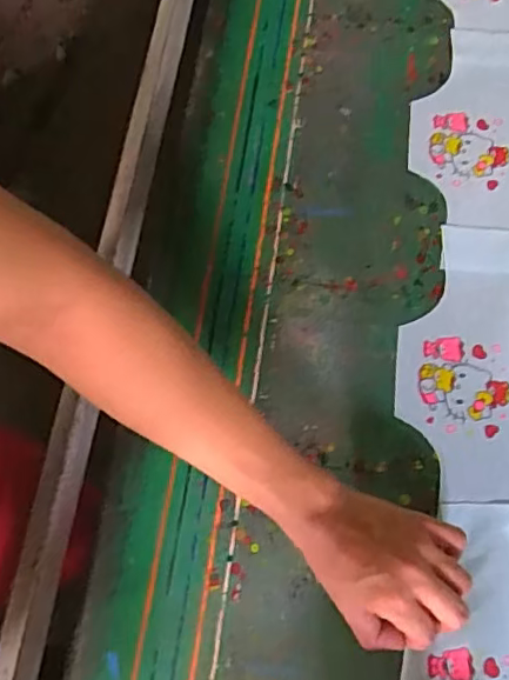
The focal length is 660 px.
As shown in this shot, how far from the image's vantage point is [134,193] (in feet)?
2.390

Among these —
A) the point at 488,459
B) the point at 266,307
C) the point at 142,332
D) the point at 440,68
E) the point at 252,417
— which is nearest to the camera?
the point at 142,332

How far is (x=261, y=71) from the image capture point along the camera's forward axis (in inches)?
29.57

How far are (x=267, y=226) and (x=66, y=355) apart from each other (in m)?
0.311

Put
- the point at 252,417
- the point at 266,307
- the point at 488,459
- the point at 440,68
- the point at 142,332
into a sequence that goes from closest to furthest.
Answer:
the point at 142,332
the point at 252,417
the point at 488,459
the point at 266,307
the point at 440,68

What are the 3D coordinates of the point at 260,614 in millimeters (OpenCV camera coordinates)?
(8, 231, 564)

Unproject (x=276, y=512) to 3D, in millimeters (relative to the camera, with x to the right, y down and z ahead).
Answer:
(19, 130, 504)

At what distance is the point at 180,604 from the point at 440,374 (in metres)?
0.305

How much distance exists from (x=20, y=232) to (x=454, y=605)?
39.0 centimetres

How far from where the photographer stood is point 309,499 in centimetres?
50.7

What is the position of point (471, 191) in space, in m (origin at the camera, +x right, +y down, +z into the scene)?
(0.233, -0.159, 0.671)

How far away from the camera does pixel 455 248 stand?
0.647m

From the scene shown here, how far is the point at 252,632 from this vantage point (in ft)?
1.839

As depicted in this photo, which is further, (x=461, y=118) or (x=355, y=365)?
(x=461, y=118)

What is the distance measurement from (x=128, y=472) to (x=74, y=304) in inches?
9.72

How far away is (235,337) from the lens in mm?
650

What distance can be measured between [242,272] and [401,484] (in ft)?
0.850

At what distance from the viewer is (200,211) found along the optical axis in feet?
2.288

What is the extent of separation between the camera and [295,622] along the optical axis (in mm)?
557

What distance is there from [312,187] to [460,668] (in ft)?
1.566

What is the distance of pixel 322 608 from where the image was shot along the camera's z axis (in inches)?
21.95

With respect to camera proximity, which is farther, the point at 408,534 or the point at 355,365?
the point at 355,365
